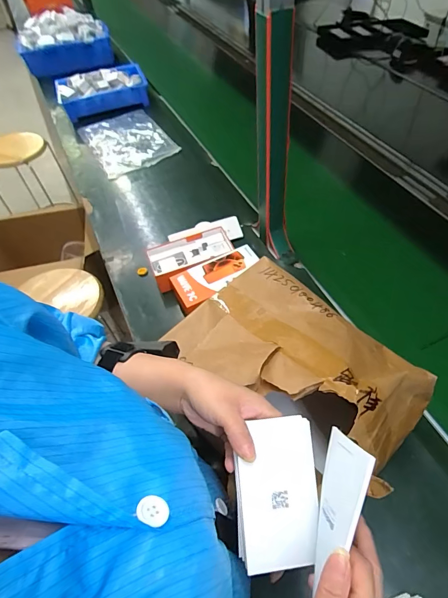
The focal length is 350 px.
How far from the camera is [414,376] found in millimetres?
423

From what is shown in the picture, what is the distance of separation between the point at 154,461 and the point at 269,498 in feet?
0.392

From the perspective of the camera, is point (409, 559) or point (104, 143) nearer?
point (409, 559)

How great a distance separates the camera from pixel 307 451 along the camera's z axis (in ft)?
0.994

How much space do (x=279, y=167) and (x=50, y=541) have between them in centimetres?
72.3

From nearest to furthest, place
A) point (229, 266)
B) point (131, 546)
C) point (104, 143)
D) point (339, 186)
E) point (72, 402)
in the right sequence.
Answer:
point (131, 546) < point (72, 402) < point (229, 266) < point (339, 186) < point (104, 143)

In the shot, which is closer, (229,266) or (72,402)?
(72,402)

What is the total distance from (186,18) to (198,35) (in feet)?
0.458

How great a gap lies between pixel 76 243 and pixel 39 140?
60.5 cm

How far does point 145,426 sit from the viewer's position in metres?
0.260

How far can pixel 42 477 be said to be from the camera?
0.603 feet

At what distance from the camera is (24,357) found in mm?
235

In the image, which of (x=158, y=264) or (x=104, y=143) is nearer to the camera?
(x=158, y=264)

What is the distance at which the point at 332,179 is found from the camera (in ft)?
3.506

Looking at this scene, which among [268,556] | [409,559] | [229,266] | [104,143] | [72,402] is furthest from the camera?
[104,143]

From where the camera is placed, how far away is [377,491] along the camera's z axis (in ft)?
1.165

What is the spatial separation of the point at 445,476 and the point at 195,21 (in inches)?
86.68

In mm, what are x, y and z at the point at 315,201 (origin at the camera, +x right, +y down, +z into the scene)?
(283, -285, 1073)

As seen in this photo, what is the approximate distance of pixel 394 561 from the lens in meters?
0.424

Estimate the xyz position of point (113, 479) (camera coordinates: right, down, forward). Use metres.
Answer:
(-0.066, 0.112, 0.217)

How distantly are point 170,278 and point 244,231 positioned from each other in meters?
0.251

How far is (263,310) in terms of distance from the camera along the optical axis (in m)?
0.520

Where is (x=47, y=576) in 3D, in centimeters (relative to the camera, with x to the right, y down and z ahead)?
(-8.0, 12.9, 16.3)
